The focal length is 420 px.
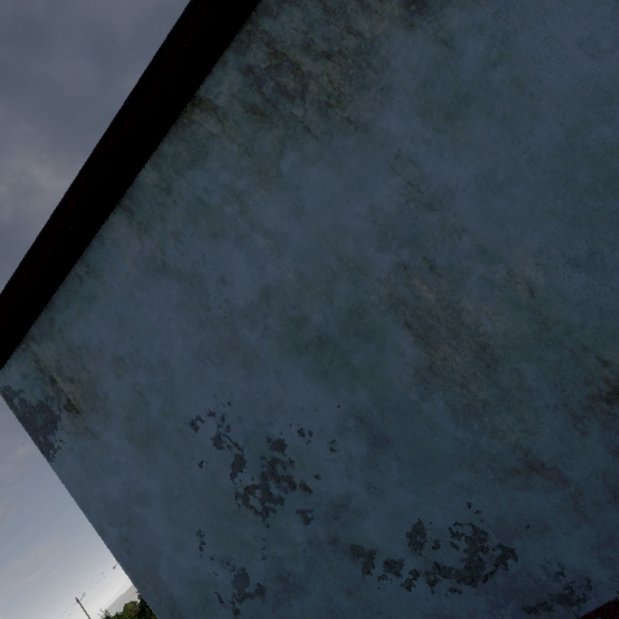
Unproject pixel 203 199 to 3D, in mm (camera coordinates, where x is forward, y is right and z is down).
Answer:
(2342, -580, -611)

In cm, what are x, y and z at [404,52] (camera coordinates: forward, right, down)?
(186, 44, -117)

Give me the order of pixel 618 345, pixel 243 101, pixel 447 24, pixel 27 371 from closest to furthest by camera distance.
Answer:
pixel 618 345 < pixel 447 24 < pixel 243 101 < pixel 27 371

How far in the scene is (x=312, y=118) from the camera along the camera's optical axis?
81.1 inches

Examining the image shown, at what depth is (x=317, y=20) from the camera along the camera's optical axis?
201cm

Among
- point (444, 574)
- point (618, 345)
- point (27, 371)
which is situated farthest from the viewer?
point (27, 371)

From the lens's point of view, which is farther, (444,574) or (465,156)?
(444,574)

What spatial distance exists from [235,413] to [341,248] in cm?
111

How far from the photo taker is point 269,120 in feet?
7.05

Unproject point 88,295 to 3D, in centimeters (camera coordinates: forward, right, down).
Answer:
(273, -138, -9)

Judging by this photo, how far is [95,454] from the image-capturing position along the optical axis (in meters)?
2.82

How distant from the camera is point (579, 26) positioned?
159 cm

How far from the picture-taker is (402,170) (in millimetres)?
1912

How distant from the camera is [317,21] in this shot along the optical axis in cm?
201

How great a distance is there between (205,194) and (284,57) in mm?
804

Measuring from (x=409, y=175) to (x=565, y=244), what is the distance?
0.74m

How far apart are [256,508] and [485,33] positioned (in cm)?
262

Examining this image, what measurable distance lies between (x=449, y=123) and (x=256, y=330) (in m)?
1.39

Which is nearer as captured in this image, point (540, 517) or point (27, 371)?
point (540, 517)

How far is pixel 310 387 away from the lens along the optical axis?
2188mm

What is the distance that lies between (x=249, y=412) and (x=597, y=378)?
5.61 ft

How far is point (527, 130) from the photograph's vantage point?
1.70 m

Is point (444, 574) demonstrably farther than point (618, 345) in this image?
Yes
